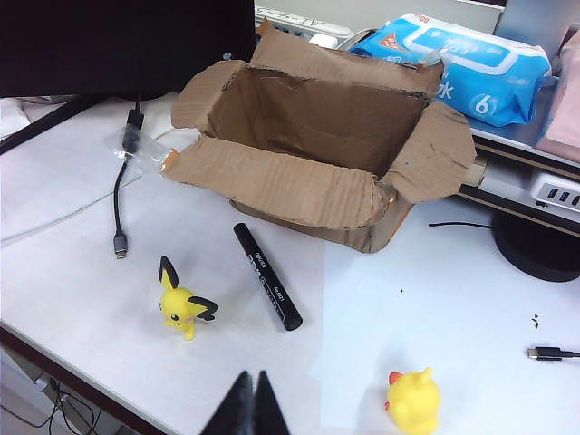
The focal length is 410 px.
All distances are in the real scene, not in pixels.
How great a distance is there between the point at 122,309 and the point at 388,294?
10.29 inches

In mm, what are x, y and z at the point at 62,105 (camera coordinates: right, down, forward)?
(-355, -168, 631)

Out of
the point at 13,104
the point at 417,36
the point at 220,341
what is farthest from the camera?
the point at 13,104

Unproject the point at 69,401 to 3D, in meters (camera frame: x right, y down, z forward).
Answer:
(-0.411, 0.338, 0.752)

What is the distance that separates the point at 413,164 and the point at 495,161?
7.37 inches

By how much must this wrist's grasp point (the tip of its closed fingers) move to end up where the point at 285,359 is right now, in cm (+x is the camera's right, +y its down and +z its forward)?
(0.1, 9.0, 27.1)

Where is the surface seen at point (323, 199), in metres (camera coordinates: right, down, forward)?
(0.024, -0.014, 0.344)

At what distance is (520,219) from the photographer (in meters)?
0.481

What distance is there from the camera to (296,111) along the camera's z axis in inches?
18.15

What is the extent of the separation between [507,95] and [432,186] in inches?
6.07

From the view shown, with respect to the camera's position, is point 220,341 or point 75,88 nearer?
point 220,341

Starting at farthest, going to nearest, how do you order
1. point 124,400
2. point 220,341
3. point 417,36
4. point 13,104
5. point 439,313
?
point 13,104
point 417,36
point 439,313
point 220,341
point 124,400

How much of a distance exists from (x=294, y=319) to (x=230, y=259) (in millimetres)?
106

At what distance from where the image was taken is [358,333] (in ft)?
1.275

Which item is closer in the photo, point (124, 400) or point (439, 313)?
point (124, 400)

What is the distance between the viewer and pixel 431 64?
40.4cm

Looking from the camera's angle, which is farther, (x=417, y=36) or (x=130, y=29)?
(x=130, y=29)

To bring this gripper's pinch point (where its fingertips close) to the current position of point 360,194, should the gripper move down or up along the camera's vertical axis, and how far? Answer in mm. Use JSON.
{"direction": "up", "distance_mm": 55}

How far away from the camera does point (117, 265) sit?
1.421 ft

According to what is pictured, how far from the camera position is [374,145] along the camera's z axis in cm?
44.9

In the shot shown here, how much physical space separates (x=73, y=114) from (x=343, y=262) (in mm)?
477

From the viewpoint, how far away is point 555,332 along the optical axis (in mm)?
401

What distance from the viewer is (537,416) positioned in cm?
34.3

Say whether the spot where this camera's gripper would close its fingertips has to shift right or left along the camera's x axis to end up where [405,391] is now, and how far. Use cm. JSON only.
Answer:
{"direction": "right", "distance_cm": 9.1}

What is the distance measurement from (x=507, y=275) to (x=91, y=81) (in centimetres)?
58.2

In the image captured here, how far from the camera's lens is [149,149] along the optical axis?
0.576m

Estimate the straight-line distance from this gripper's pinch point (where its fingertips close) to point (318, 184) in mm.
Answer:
265
